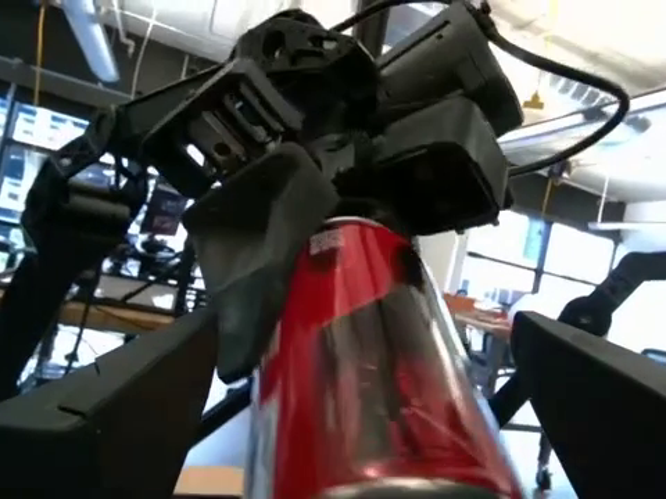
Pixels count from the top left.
Give the up/down error between the gripper's forward axis and the red cola can, measured in the wrist camera view. I need it in centimeters. Answer in JSON. Use signs: + is down.

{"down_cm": 1.1}

side-to-side offset of the red cola can from fingertips
I need it in centimeters. Answer in JSON. Count right as positive.

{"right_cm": 0.7}

Report the depth value at the red cola can. I need it in centimeters. Answer in JSON.

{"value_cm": 9.2}

